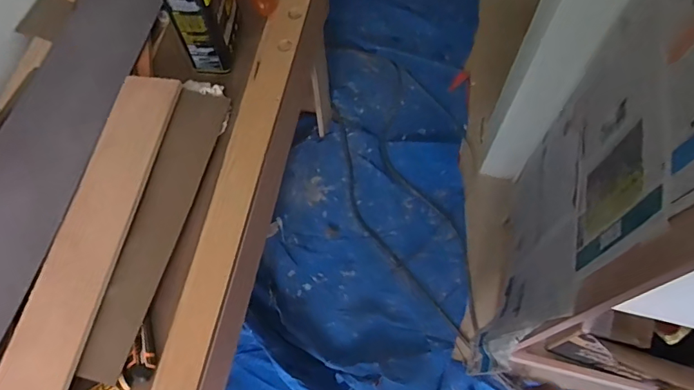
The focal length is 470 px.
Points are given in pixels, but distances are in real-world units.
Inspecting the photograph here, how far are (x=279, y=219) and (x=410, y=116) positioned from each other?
0.598 metres

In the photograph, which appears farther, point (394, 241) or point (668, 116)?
point (394, 241)

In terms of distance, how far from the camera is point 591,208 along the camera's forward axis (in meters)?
0.825

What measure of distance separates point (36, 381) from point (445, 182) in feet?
3.952

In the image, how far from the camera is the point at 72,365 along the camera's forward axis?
2.455 ft

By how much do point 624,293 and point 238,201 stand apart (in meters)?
0.660

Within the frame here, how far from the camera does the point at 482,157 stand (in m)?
1.600

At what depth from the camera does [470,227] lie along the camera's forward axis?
147.1 cm

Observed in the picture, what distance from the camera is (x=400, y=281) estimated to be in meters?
1.441

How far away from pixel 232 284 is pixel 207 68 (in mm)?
478

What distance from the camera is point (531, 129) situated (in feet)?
4.264

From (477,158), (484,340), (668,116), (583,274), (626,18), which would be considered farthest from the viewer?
(477,158)

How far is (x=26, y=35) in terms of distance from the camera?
1089 mm

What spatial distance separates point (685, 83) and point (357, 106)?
1.234 metres

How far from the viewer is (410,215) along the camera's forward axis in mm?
1518

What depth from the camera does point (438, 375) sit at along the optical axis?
4.277ft

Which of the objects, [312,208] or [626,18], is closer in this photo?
[626,18]

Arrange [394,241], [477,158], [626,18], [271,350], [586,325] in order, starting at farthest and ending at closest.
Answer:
1. [477,158]
2. [394,241]
3. [271,350]
4. [586,325]
5. [626,18]

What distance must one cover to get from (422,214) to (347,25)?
31.69 inches

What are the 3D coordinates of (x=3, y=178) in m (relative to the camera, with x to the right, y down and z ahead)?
(-0.669, -0.031, 0.920)

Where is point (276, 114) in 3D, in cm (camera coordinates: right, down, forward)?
(-14.7, -16.6, 99.2)

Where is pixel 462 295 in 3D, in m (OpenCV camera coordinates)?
(0.346, 0.304, 1.406)

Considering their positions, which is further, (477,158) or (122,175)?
(477,158)
